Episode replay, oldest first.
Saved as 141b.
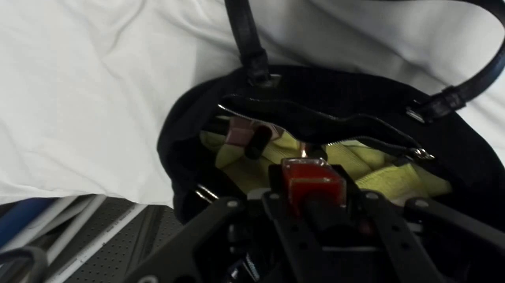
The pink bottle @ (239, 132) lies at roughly thirty-two centimetres from the camera.
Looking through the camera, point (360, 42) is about twenty-nine centimetres away.
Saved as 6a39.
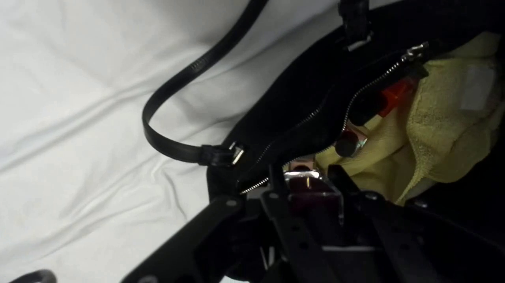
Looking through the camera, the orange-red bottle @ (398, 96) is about twenty-five centimetres away.
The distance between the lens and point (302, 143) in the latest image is twenty-five centimetres.
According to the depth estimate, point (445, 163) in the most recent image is twenty-five centimetres from the camera.
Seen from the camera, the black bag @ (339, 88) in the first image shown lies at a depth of twenty-three centimetres.
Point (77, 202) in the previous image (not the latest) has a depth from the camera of one hundred one centimetres.
